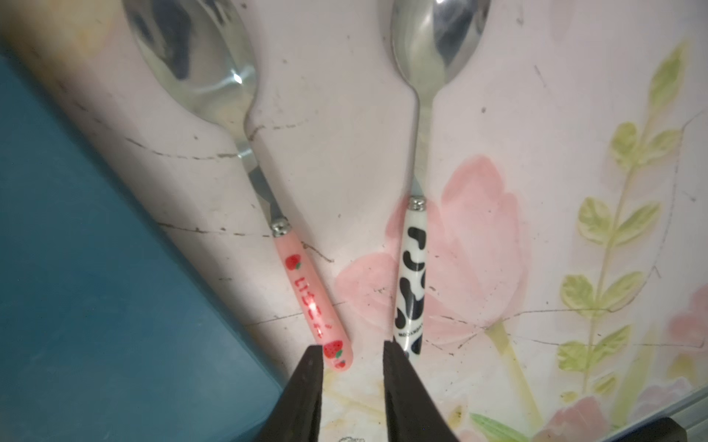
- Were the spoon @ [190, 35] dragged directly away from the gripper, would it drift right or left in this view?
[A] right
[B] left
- B
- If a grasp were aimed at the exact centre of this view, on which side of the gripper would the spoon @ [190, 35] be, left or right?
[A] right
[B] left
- B
